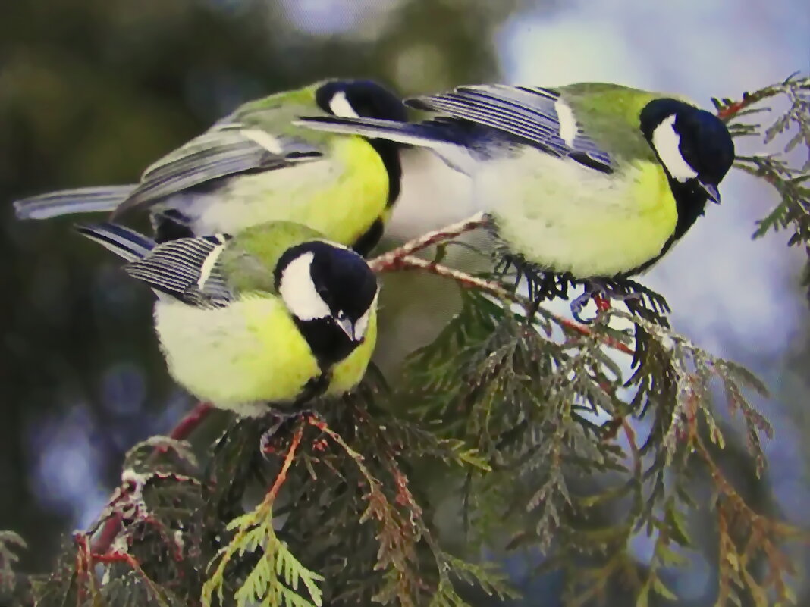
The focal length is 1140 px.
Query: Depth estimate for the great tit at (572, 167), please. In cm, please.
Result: 33.3
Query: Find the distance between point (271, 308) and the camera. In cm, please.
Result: 33.1
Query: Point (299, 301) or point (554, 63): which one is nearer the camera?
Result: point (299, 301)
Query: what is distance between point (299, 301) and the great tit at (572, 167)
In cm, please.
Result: 8.8
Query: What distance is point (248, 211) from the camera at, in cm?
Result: 36.9
